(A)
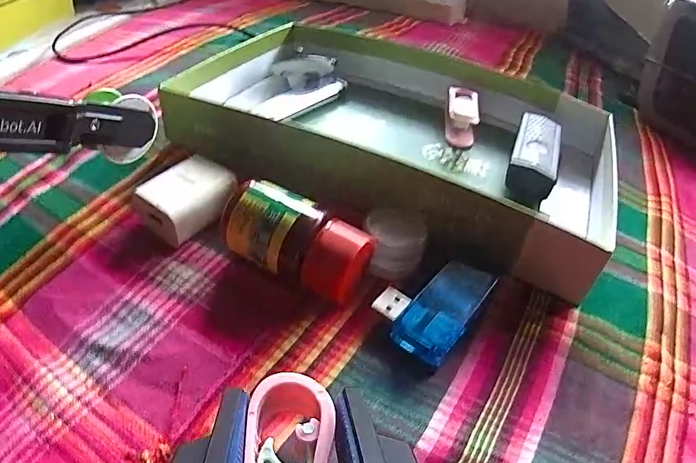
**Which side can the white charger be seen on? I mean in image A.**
left

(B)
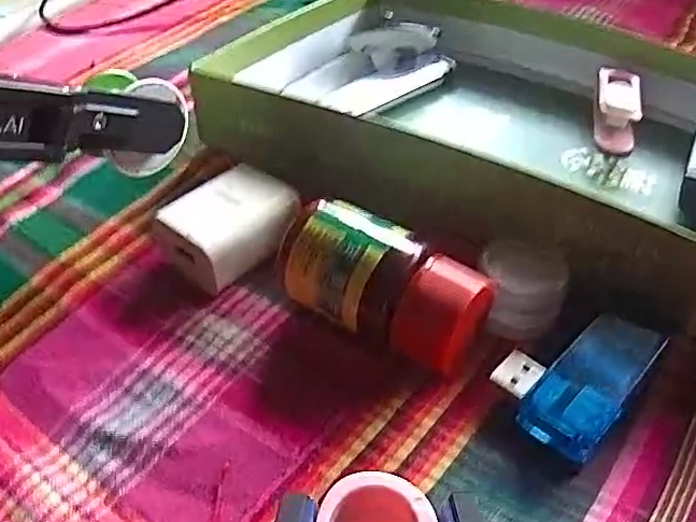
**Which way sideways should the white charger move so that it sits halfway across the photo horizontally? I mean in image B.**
right

